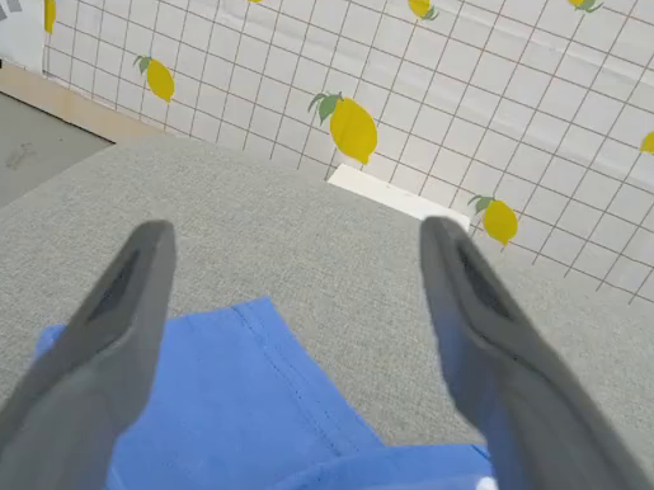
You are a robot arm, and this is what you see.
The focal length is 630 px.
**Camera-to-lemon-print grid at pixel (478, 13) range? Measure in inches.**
32.4 inches

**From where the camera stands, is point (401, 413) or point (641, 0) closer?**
point (401, 413)

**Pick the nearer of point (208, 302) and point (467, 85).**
point (208, 302)

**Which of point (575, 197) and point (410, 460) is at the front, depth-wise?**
point (410, 460)

